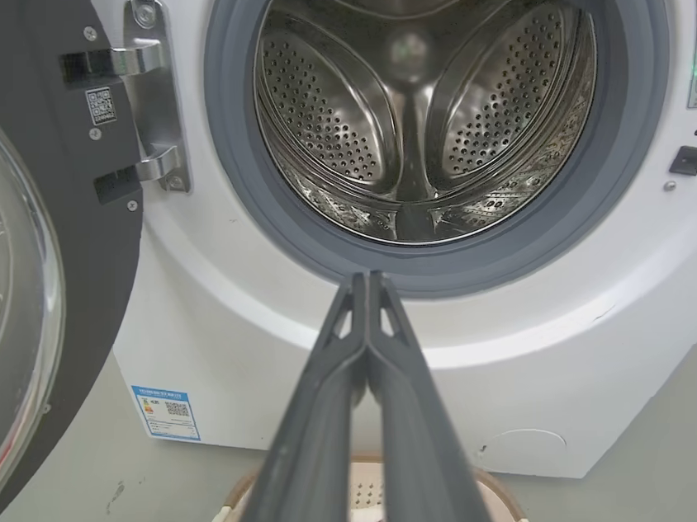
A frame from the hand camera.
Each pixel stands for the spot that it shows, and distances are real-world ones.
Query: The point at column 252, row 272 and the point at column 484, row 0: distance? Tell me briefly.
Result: I'd say 0.510 m.
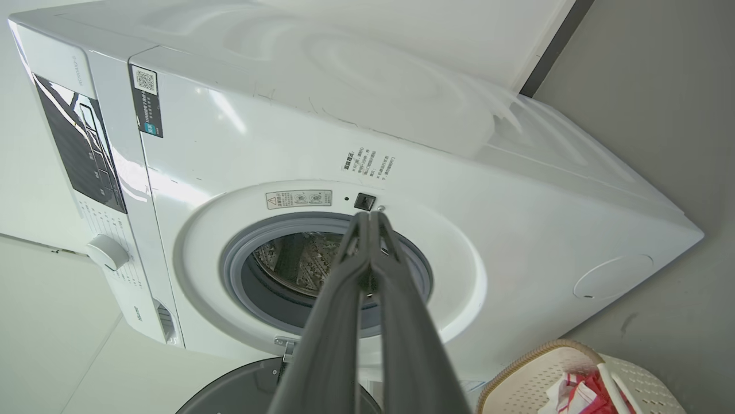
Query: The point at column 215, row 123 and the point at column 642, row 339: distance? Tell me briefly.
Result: I'd say 0.661 m.
